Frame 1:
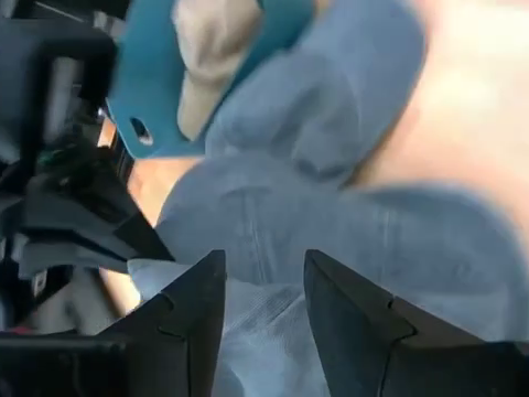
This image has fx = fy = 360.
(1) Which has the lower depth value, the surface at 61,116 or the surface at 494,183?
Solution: surface at 61,116
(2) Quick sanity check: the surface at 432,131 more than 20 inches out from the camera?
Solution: No.
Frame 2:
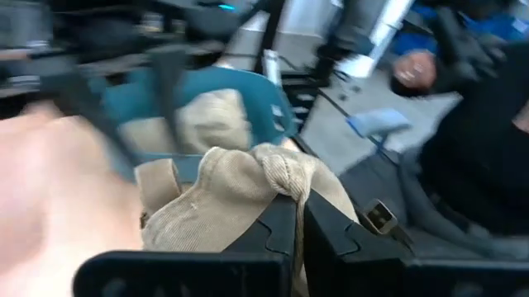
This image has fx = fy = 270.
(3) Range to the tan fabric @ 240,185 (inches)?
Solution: 4.5
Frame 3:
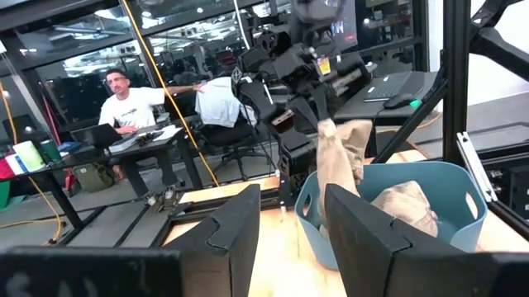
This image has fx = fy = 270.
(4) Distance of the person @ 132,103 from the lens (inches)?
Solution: 98.5
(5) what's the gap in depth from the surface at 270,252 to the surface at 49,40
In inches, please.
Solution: 112.5
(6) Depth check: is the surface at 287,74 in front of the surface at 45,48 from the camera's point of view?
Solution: Yes.
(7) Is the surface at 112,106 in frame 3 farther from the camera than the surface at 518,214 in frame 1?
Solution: Yes.
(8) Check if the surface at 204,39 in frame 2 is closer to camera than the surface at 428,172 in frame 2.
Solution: Yes.
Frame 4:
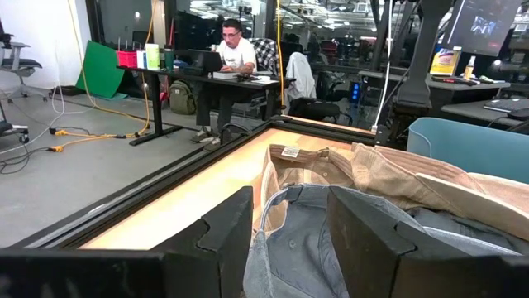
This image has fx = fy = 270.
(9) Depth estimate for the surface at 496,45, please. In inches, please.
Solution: 53.0
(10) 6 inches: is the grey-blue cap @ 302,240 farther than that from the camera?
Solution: Yes.
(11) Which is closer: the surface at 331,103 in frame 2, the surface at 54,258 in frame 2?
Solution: surface at 54,258 in frame 2
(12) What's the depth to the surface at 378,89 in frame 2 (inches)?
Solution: 125.6
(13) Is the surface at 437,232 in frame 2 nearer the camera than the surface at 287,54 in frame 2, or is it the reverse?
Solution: surface at 437,232 in frame 2
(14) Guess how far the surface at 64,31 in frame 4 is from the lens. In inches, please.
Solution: 168.7
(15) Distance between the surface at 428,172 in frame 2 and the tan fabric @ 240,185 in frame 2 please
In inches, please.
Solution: 34.5
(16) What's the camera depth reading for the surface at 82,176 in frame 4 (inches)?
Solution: 87.7
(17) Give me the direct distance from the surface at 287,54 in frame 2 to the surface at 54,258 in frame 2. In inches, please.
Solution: 119.9
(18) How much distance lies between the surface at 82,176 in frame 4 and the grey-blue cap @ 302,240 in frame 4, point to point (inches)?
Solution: 99.1
